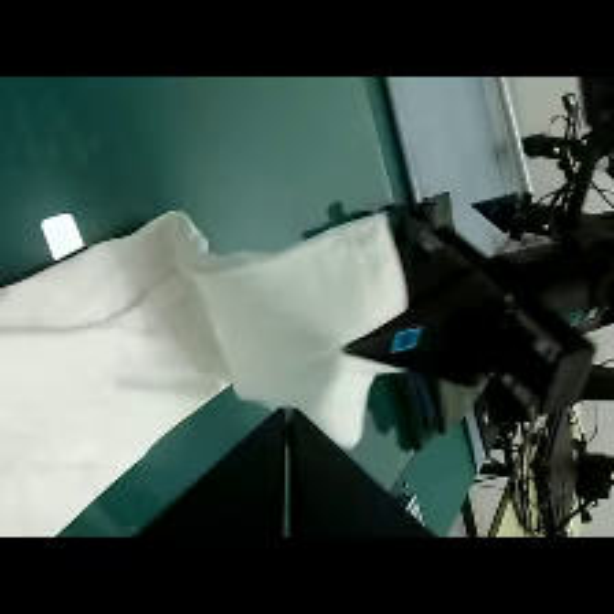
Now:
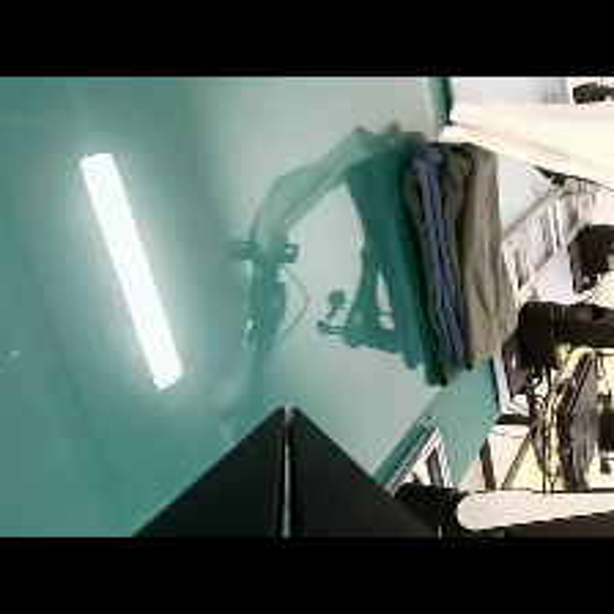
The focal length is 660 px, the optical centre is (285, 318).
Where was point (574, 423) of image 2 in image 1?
[550, 474]
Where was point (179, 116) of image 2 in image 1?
[130, 201]
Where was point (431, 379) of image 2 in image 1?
[405, 445]
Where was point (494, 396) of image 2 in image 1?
[469, 454]
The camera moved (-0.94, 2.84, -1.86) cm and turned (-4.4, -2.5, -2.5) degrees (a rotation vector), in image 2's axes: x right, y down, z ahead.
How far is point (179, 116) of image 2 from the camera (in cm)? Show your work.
In image 1: (130, 201)
Lens distortion: small
Corrected for the turn = (130, 201) rotated by (4.4, 2.5, 2.5) degrees = (164, 143)
Parallax in y = 143 - 116 = 27 px
Pixels from centre = 143 - 318 = -175 px
Depth = (focal length * move down - pixels from centre * move ahead) / parallax = (660 * 2.84 - (-175) * (-1.86)) / 27 = (1874.4 - 325.5) / 27 = 1548.9 / 27 = 57.4 cm
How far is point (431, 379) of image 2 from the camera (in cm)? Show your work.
In image 1: (405, 445)
Lens distortion: small
Corrected for the turn = (405, 445) rotated by (4.4, 2.5, 2.5) degrees = (429, 400)
Parallax in y = 400 - 379 = 21 px
Pixels from centre = 400 - 318 = 82 px
Depth = (focal length * move down - pixels from centre * move ahead) / parallax = (660 * 2.84 - 82 * (-1.86)) / 21 = (1874.4 - (-152.52)) / 21 = 2026.92 / 21 = 96.5 cm
